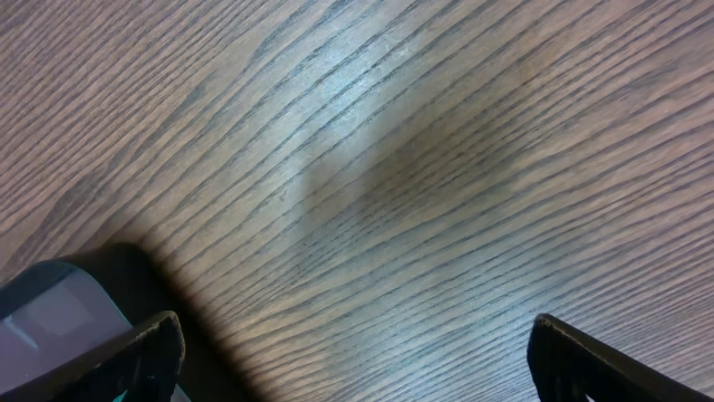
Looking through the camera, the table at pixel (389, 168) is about 7 inches away.
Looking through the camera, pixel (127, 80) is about 7 inches away.
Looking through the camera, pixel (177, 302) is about 9 inches away.
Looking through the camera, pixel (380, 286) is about 8 inches away.
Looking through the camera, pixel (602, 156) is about 7 inches away.
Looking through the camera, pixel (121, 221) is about 8 inches away.
